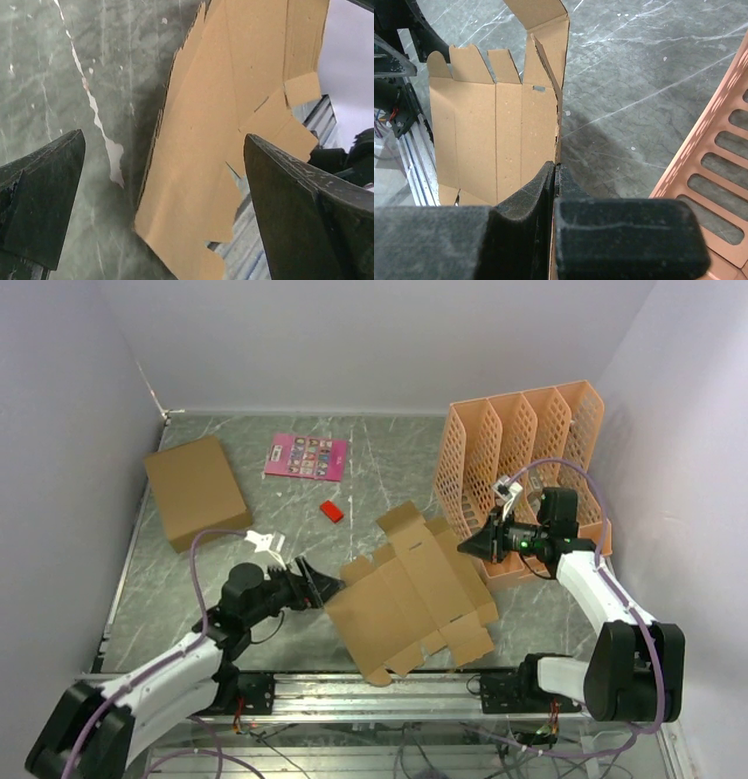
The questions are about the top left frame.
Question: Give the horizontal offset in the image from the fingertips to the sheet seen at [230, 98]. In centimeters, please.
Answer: Around 6 cm to the right.

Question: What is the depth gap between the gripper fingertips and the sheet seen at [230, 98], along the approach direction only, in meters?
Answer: About 0.13 m along the axis.

